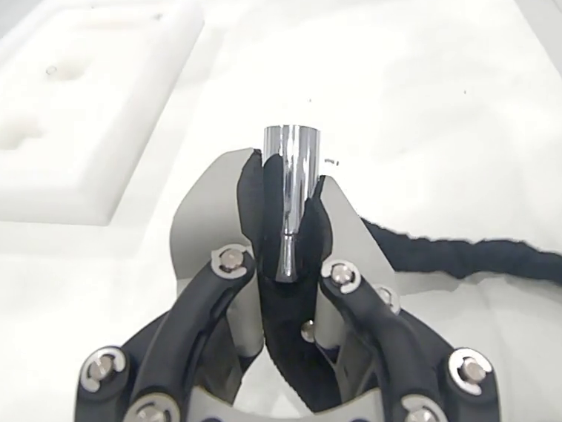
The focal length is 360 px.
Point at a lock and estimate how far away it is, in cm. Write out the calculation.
Pixel: (290, 167)
Opposite edges: (291, 124), (291, 278)
Size in the image = 278 - 124 = 154 px
Real size ≈ 5.1 cm
Distance from the camera = focal length × real size / size in the image = 360 × 5.1 / 154 = 11.9 cm
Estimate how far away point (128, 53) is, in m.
0.35
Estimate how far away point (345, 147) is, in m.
0.29
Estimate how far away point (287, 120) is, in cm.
31.6
